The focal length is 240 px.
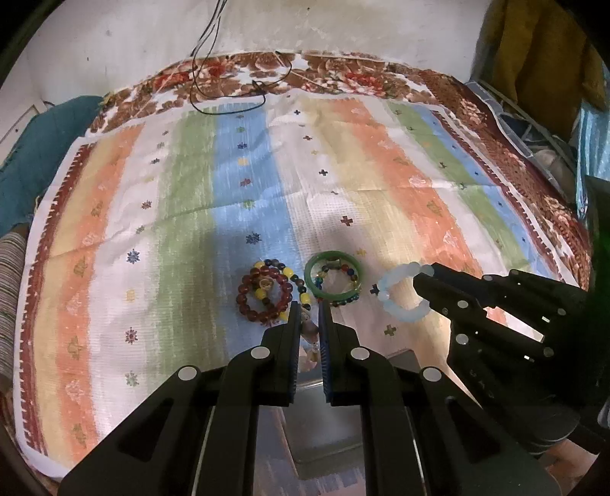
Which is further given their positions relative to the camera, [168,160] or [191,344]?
[168,160]

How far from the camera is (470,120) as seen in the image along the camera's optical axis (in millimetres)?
701

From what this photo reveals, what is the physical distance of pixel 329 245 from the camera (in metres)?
0.32

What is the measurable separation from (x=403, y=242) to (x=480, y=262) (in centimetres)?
17.1

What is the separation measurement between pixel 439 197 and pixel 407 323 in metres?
0.28

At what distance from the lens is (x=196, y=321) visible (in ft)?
0.82

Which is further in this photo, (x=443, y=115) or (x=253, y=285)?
(x=443, y=115)

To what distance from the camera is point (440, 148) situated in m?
0.53

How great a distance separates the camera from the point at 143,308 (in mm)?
244

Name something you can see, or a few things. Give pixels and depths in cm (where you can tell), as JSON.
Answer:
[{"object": "green bangle", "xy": [333, 276]}, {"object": "striped cloth", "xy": [183, 183], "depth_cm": 36.0}, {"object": "multicolour bead strand", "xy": [295, 278]}, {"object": "pale blue bead bracelet", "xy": [404, 293]}, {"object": "shiny metal tray", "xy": [316, 427], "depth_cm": 20.1}, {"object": "dark red bead bracelet", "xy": [263, 293]}]

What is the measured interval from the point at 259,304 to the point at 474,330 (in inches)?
9.17

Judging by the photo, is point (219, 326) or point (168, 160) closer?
point (219, 326)

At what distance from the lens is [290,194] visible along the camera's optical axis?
36.4cm

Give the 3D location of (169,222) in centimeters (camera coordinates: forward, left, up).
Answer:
(31.6, 21.7, 4.6)

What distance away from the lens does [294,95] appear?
21.86 inches

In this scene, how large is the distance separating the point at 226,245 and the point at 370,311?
211 mm

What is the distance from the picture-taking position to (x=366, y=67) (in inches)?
26.68

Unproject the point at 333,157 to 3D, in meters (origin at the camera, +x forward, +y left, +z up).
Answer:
(0.428, -0.046, 0.184)
